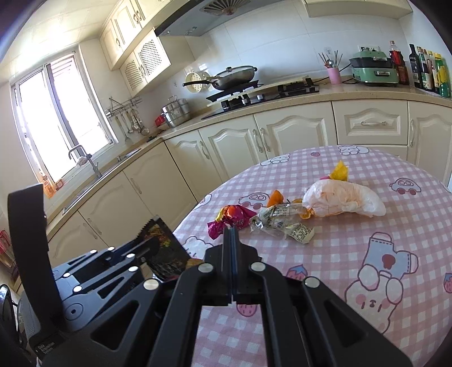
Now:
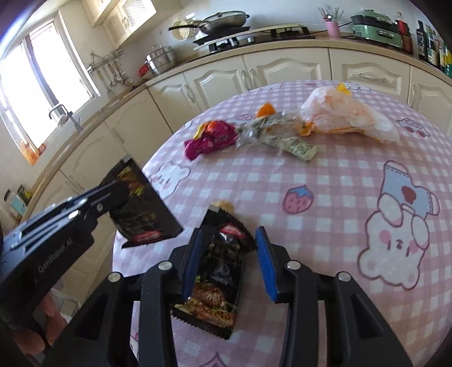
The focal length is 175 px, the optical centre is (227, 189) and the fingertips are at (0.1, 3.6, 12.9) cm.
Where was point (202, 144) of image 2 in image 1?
[222, 226]
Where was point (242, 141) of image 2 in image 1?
[255, 228]
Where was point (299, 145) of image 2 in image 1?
[300, 230]
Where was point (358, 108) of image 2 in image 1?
[350, 194]
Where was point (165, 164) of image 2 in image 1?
[191, 238]
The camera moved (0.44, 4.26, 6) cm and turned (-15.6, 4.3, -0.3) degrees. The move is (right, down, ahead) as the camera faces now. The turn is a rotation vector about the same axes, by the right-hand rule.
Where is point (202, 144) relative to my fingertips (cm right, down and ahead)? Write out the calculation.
In image 1: (222, 226)
Lens distortion: too large to triangulate
Estimated depth: about 22.0 cm
Right of the camera: about -3.3 cm
Down from the camera: about -5.8 cm
From the fingertips = (right, down, depth) - fingertips = (-3.3, -5.8, 22.0) - (0.1, 3.6, 12.9) = (-3.4, -9.4, 9.1) cm
Between the fingers? no
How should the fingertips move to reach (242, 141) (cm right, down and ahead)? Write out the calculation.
In image 1: (255, 228)
Lens distortion: small
With the camera's turn undone = (255, 228) rotated by (15.6, -4.3, 0.3) degrees = (241, 180)
Parallax in y = 180 - 141 = 39 px
Pixels from centre = 180 - 189 = -9 px
Depth = (focal length * move down - pixels from centre * move ahead) / parallax = (175 * 4.26 - (-9) * 6) / 39 = (745.5 - (-54)) / 39 = 799.5 / 39 = 20.5 cm
Right of the camera = (x - centre x) * depth / focal length = (242 - 227) * 20.5 / 175 = 1.8 cm
Down from the camera = (y - centre y) * depth / focal length = (141 - 189) * 20.5 / 175 = -5.6 cm
From the fingertips = (right, down, depth) - fingertips = (1.8, -5.6, 20.5) - (0.1, 3.6, 12.9) = (1.7, -9.2, 7.6) cm
Between the fingers? no
